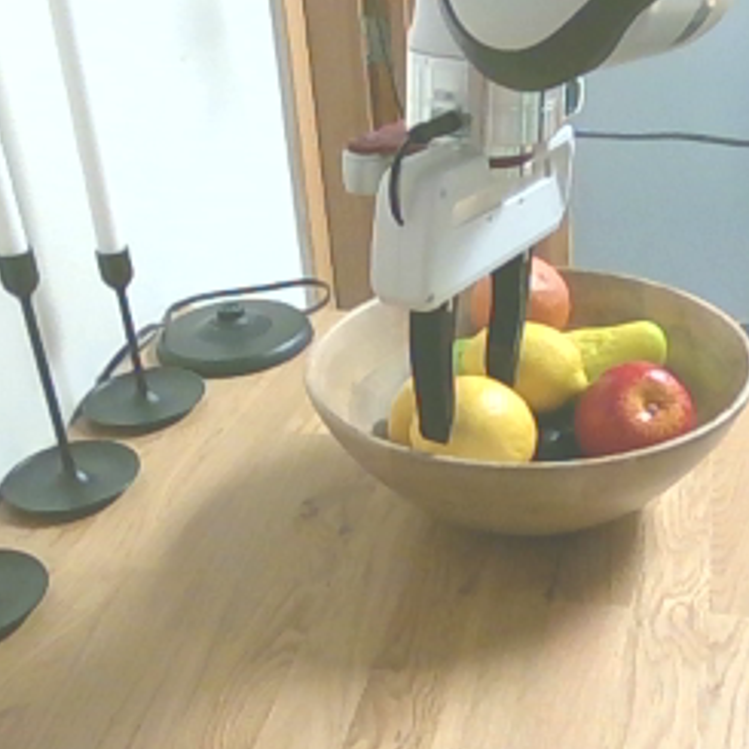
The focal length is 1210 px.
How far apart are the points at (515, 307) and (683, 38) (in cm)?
22.4
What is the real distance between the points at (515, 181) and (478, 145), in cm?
6.6
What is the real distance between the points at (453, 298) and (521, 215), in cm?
8.1
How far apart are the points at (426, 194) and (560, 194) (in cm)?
18.3
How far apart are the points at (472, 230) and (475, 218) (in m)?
0.007
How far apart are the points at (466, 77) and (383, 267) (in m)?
0.109
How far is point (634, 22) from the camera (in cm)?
52.0
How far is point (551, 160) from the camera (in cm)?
75.8
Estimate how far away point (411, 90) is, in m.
0.668
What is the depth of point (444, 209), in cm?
63.4
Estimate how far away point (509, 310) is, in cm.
77.6
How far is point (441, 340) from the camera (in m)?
0.690
